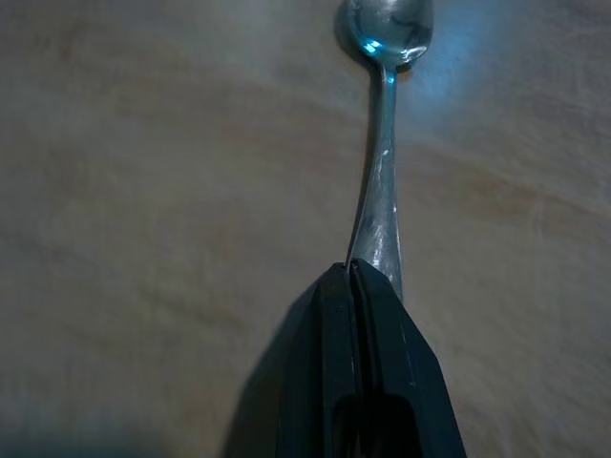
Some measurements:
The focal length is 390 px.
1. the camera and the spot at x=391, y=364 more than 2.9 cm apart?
yes
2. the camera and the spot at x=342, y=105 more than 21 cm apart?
no
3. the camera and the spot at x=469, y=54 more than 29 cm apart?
no
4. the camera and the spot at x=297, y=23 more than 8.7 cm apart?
yes
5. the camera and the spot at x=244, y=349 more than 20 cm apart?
no
